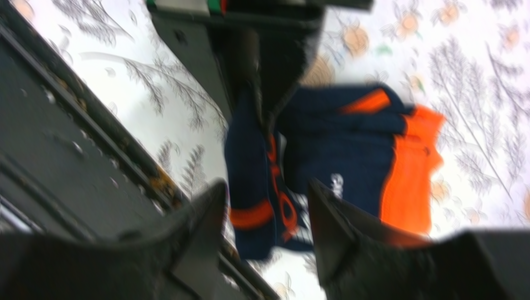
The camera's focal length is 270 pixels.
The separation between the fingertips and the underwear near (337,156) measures 5.1 centimeters.
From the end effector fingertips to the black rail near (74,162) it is 11.5 centimeters.
